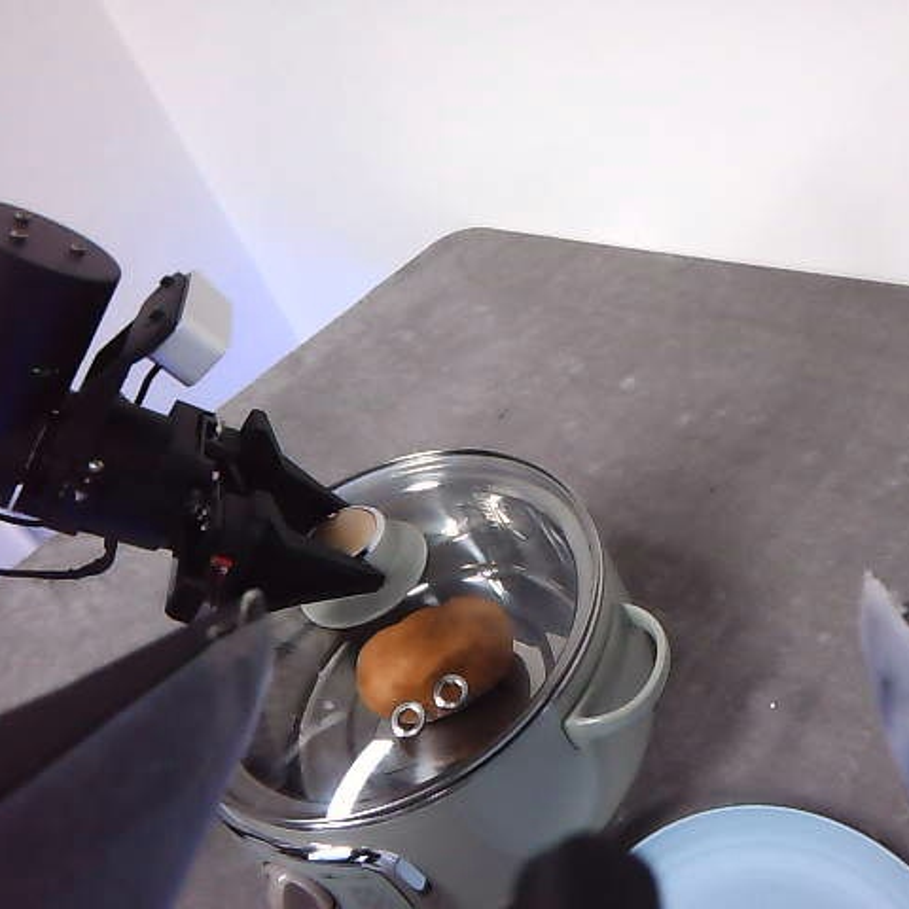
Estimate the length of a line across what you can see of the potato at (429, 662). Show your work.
Actual size ≈ 9.3 cm
Edge pixels: (360, 697), (509, 623)
Apparent size = √((509 - 360)² + (697 - 623)²) = 166 px
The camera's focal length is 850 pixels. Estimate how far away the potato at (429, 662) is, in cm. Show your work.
Distance from the camera = focal length · actual size / apparent size = 850 · 9.3 / 166 = 47.6 cm
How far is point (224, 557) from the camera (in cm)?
36.4
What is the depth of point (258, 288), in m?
1.56
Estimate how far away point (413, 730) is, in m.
0.44
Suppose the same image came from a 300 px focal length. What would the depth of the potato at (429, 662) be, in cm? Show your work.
Distance from the camera = focal length · actual size / apparent size = 300 · 9.3 / 166 = 16.8 cm
